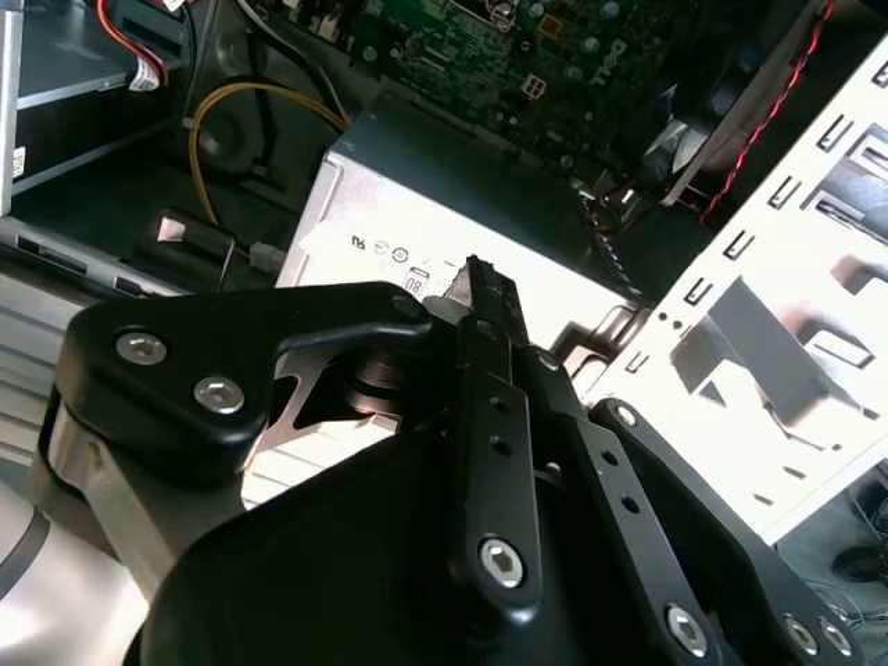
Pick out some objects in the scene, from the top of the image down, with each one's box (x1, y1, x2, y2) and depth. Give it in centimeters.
green circuit board: [290, 0, 695, 176]; 31.1 cm
yellow cable: [189, 82, 348, 225]; 28.7 cm

